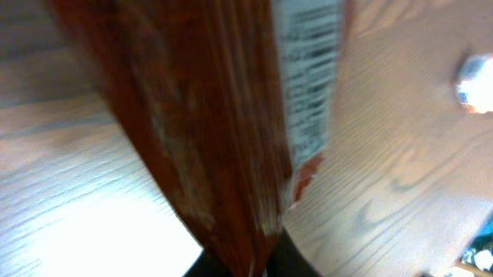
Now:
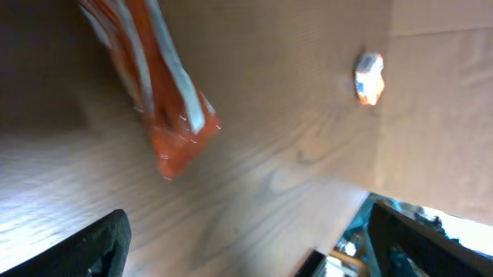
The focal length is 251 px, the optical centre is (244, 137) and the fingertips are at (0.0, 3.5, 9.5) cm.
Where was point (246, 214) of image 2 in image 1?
[345, 245]
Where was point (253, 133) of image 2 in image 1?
[343, 175]
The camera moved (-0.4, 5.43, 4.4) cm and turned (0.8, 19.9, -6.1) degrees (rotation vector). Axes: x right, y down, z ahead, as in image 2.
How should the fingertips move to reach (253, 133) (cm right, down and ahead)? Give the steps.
In image 1: (343, 175)
Lens distortion: small
With the camera's turn undone = (343, 175) rotated by (-0.8, -19.9, 6.1) degrees = (247, 181)
Shift in y = 181 − 133 = 48 px
Pixels from centre = 181 − 137 = 44 px
Depth = (focal length × move down − pixels from centre × move ahead) / shift = (251 × 5.43 − 44 × 4.4) / 48 = (1362.93 − 193.6) / 48 = 1169.33 / 48 = 24.4 cm
Right of the camera = (x − centre x) × depth / focal length = (253 − 244) × 24.4 / 251 = 0.9 cm
Down from the camera = (y − centre y) × depth / focal length = (133 − 137) × 24.4 / 251 = -0.4 cm
Offset = (right, down, depth) − fingertips = (0.9, -0.4, 24.4) − (0.0, 3.5, 9.5) = (0.9, -3.9, 14.9) cm
Would the fingertips close on that exact spot? no
